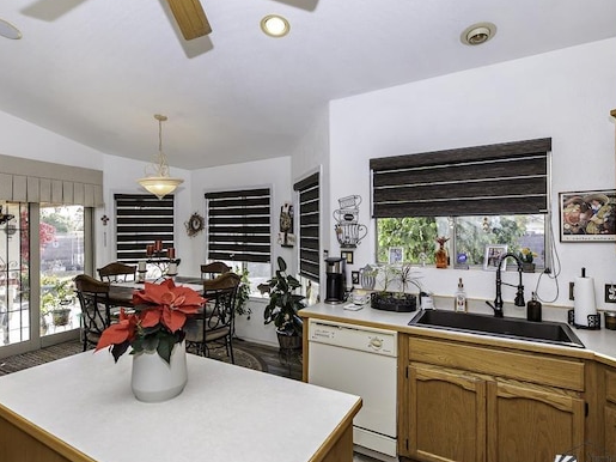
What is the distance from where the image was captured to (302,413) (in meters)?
1.10

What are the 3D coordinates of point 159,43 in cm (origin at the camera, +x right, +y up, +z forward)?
(-105, 132, 242)

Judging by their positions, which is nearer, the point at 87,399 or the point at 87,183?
the point at 87,399

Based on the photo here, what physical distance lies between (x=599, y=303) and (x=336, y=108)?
2.30m

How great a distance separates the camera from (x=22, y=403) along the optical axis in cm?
110

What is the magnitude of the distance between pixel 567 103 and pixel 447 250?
3.94 feet

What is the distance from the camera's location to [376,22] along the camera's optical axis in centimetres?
211

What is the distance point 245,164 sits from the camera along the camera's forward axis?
4.94 meters

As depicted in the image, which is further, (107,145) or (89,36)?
(107,145)

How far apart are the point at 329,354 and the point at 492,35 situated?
7.43 feet

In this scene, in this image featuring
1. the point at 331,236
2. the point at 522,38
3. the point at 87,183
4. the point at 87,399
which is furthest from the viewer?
the point at 87,183

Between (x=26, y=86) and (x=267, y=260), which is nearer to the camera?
(x=26, y=86)

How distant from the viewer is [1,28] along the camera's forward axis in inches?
94.3

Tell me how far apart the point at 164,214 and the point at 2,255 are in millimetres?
2048

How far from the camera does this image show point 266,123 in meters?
3.54

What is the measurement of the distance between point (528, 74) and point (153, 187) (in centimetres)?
333

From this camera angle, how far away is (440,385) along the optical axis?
208 cm

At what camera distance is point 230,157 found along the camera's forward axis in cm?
474

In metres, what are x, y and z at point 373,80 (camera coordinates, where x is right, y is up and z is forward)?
(0.50, 1.15, 2.75)

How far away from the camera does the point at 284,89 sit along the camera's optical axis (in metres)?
2.87

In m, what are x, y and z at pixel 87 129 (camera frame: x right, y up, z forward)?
(-2.63, 1.21, 4.01)

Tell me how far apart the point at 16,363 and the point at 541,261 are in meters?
5.13

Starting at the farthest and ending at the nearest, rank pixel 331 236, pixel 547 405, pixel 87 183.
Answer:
pixel 87 183 → pixel 331 236 → pixel 547 405
